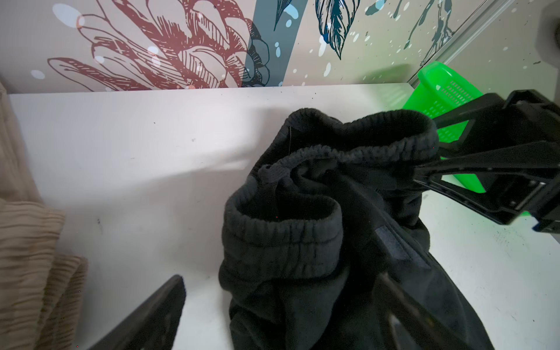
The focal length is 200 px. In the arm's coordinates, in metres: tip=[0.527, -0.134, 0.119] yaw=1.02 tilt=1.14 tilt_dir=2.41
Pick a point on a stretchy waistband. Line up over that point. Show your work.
Stretchy waistband: pixel (378, 152)
Going straight down, the gripper lands at: (248, 298)
Error right in the picture ~ 0.097 m
Error up in the picture ~ 0.103 m
Picture right, in the arm's axes = (cos(yaw), sin(yaw)) = (cos(1.02), sin(1.02)) = (0.523, 0.852)
Picture up, in the arm's axes = (-sin(yaw), cos(yaw)) = (-0.852, 0.523)
Move = error right * picture right + error up * picture up = 0.097 * (0.523, 0.852) + 0.103 * (-0.852, 0.523) = (-0.037, 0.137) m
New position = tip + move = (0.527, -0.134) + (-0.037, 0.137) = (0.490, 0.003) m
Length of the move = sqrt((-0.037)**2 + 0.137**2) = 0.142 m
Lined up already (within 0.02 m)? 0.142 >= 0.02, so no
